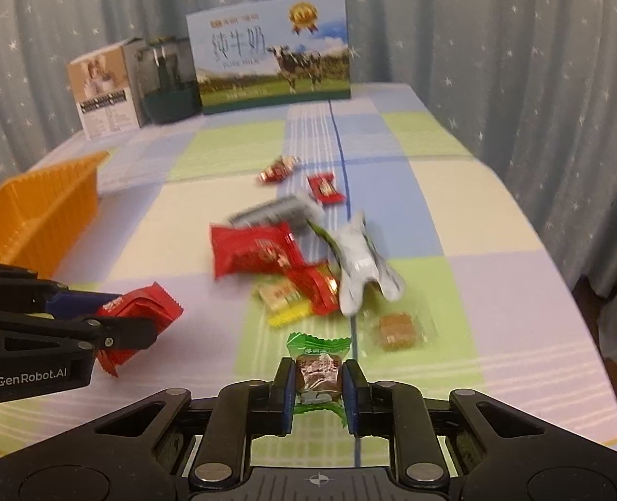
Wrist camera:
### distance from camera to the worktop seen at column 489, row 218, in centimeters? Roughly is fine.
Maybe 31 cm.

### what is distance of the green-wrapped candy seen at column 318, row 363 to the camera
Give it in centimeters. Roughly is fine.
The depth is 14 cm.

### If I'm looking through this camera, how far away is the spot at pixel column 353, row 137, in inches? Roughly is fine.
Maybe 18 in.

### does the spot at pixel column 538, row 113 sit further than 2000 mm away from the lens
no

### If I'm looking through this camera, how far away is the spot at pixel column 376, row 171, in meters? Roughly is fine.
It's about 0.39 m away.

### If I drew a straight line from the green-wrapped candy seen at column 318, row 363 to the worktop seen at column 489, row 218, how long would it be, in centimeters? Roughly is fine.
Roughly 25 cm.

